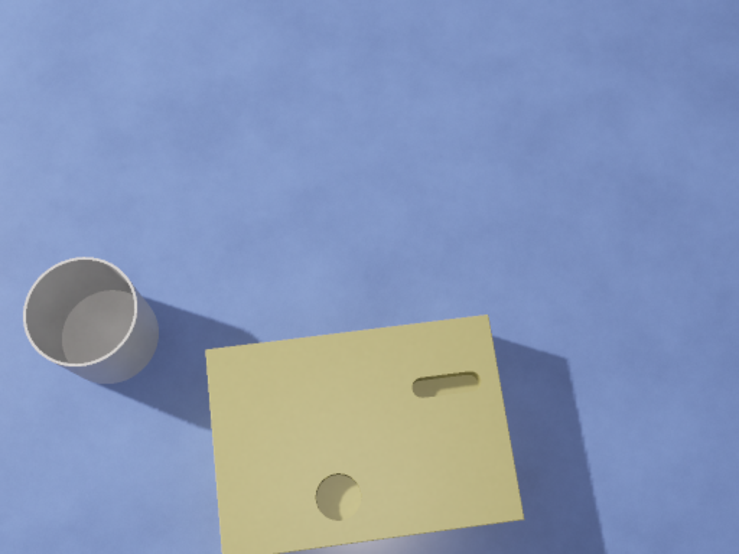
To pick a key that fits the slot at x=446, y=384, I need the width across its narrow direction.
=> About 1.2 centimetres.
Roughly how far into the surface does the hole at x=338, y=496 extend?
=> About 1.1 centimetres.
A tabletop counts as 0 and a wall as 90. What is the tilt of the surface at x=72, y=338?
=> About 0 degrees.
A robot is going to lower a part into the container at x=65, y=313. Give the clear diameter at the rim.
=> About 6.0 centimetres.
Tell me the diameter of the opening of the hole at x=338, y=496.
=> About 2.5 centimetres.
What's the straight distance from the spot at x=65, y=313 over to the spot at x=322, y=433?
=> About 18.3 centimetres.
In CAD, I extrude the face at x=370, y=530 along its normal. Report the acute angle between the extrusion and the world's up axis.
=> About 0 degrees.
